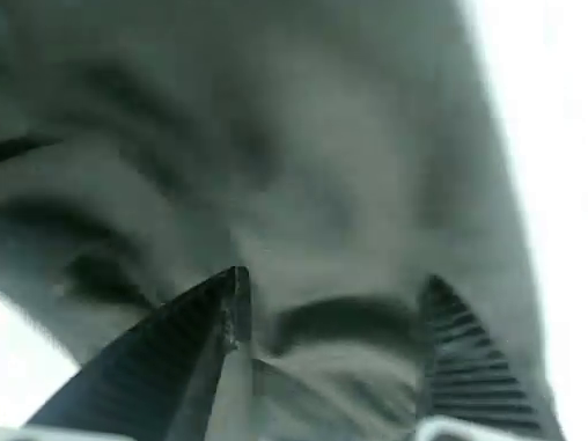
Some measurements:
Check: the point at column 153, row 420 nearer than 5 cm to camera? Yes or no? No.
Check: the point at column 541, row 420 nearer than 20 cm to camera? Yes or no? Yes.
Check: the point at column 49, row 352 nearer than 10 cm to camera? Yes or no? No.
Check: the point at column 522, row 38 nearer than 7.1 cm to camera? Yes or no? No.
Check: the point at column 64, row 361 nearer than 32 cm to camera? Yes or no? Yes.
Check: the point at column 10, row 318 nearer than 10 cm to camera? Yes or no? No.
